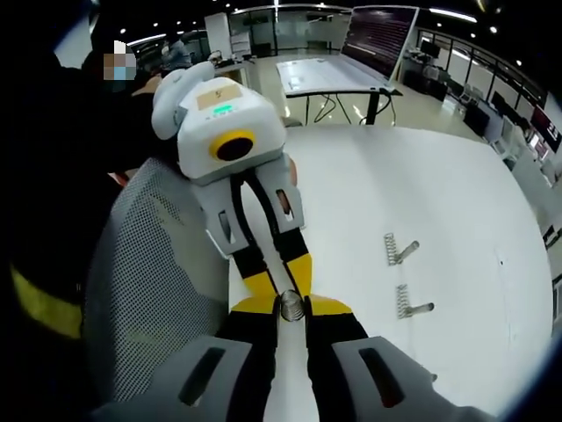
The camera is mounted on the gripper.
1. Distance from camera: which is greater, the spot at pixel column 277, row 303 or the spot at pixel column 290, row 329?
the spot at pixel column 290, row 329
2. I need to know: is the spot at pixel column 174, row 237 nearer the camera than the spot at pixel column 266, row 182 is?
nope
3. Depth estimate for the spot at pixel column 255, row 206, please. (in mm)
approx. 330 millimetres
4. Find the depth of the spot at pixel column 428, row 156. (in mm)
approx. 389 millimetres
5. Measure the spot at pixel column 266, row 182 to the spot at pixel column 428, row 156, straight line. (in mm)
approx. 492 millimetres
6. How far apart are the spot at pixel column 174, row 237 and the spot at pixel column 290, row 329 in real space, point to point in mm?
approx. 195 millimetres
